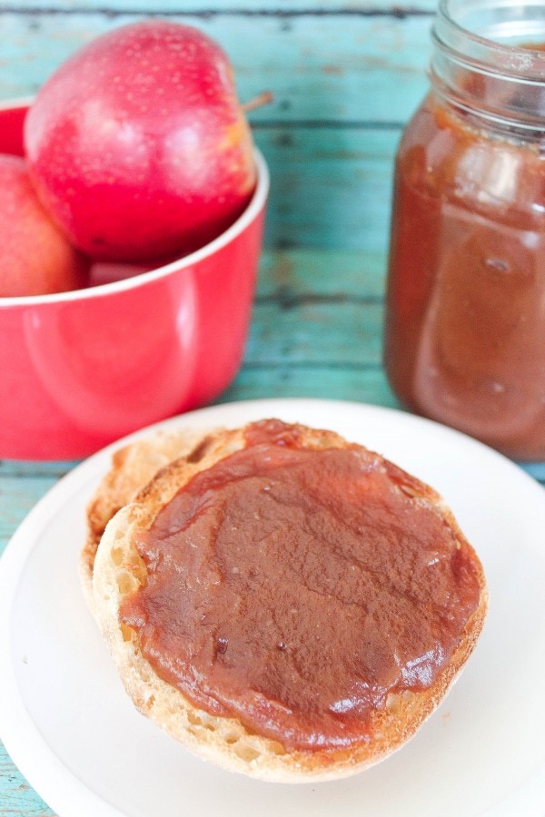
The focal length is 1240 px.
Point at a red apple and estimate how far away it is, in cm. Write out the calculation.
Pixel: (143, 143)
Endpoints: (126, 260), (157, 20)
Apparent size = √((157 - 126)² + (260 - 20)²) = 242 px
True size ≈ 7.2 cm
Depth = focal length × true size / apparent size = 1240 × 7.2 / 242 = 36.9 cm
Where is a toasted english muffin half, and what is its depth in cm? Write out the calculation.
Pixel: (234, 726)
Endpoints: (98, 546), (433, 710)
Apparent size = √((433 - 98)² + (710 - 546)²) = 373 px
True size ≈ 9.1 cm
Depth = focal length × true size / apparent size = 1240 × 9.1 / 373 = 30.3 cm
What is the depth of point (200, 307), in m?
0.38
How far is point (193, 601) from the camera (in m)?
0.31
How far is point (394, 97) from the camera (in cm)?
44.7
